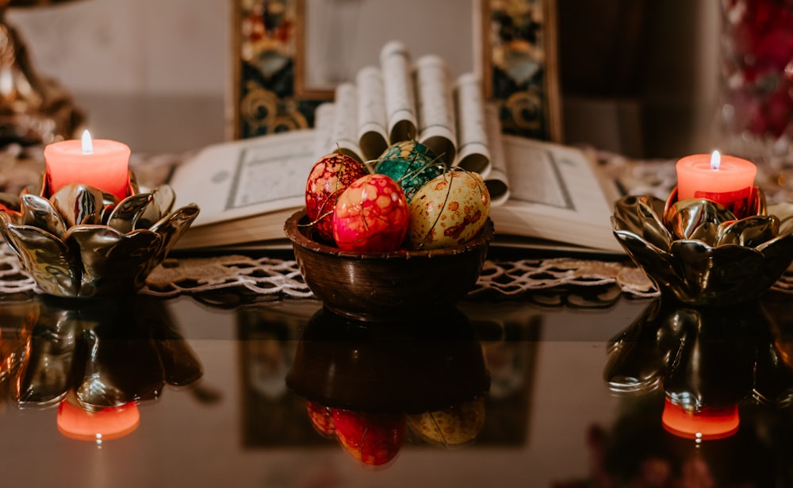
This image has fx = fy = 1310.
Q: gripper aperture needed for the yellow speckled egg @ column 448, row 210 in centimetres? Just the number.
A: 4.1
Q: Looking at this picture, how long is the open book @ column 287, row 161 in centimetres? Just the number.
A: 30.9
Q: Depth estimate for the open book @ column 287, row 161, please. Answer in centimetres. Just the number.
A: 97.5
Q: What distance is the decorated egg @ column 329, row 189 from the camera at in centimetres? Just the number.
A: 76.2
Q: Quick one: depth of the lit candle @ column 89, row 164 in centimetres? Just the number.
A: 78.8
